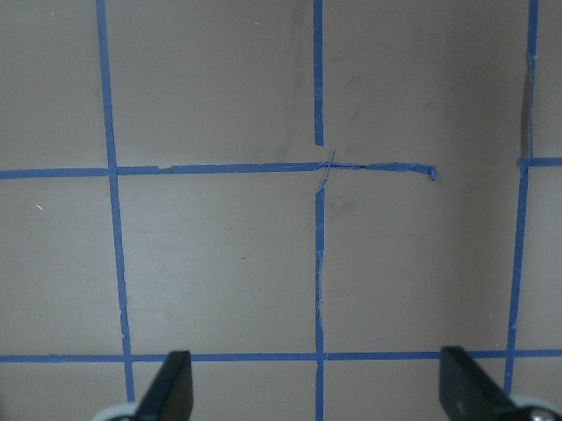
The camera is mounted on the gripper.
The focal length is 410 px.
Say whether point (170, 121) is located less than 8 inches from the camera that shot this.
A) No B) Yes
A
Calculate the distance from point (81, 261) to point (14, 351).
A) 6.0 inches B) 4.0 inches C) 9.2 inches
A
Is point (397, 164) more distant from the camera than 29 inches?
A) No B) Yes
A
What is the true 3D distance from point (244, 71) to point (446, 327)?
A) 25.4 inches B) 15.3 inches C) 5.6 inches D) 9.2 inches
B
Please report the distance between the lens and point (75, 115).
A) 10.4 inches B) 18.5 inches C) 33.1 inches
B
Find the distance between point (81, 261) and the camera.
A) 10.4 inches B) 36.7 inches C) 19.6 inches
C
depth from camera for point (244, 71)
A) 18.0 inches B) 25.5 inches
A
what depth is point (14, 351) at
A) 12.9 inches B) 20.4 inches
B
